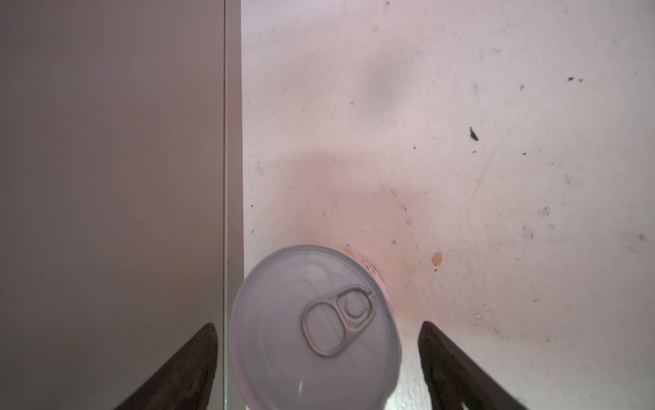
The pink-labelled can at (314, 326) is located 0.5 centimeters from the end effector's fingertips.
